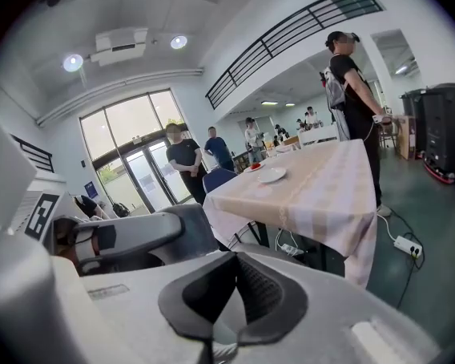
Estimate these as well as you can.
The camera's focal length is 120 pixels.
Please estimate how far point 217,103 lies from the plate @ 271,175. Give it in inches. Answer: My estimate is 198.5 in.
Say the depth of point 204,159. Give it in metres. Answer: About 4.536 m from the camera.
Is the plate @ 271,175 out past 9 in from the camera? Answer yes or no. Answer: yes
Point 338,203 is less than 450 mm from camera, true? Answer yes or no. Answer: yes
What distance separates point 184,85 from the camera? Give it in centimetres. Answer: Close to 400.2 cm.
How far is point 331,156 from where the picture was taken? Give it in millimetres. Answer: Somewhere near 419 mm.
